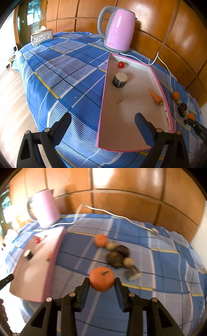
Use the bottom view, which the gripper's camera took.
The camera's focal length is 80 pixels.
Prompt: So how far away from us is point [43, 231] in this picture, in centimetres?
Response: 28.7 cm

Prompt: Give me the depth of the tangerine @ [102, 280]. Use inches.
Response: 4.0 in

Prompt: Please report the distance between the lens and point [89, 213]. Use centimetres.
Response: 45.2 cm

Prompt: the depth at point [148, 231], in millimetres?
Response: 273 mm

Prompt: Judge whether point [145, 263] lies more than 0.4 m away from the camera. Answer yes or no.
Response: No

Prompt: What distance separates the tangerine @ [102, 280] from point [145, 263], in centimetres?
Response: 17.1 cm

